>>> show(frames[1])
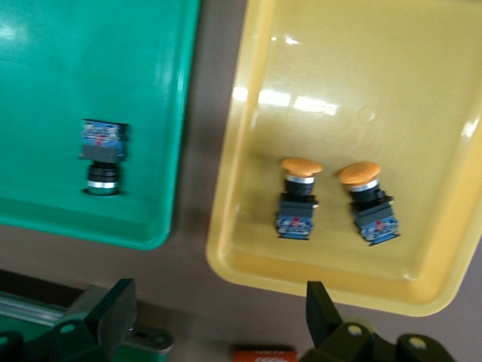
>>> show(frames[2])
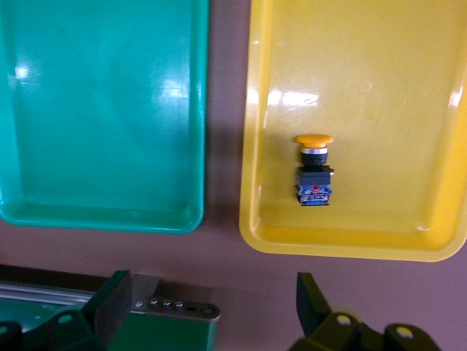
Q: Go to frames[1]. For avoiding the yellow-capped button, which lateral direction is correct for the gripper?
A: left
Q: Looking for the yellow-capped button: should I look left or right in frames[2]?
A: right
